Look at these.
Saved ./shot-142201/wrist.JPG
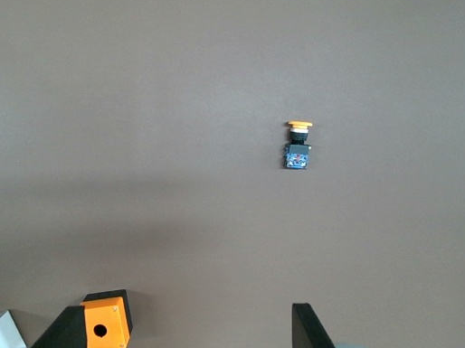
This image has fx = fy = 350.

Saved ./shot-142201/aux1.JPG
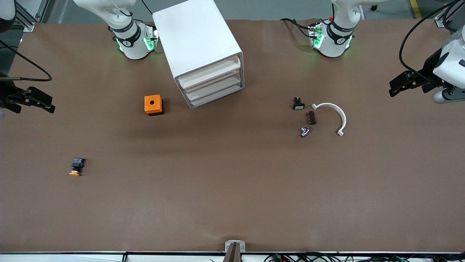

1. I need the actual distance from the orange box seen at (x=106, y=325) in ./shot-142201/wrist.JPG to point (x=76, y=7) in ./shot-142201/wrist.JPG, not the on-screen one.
Approximately 51.2 centimeters.
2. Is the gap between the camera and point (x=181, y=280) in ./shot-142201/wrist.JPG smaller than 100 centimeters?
yep
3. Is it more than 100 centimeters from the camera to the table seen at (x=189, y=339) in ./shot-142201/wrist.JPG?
nope
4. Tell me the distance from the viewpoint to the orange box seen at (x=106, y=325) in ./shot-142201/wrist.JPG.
I'd estimate 54.0 centimeters.
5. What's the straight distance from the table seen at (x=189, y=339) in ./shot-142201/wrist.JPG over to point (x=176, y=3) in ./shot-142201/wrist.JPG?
57.3 centimeters
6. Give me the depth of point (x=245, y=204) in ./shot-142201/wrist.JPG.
59.9 centimeters or so.
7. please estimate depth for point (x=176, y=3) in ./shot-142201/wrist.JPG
About 55.9 centimeters from the camera.
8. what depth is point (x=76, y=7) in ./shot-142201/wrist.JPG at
That's 54.7 centimeters.
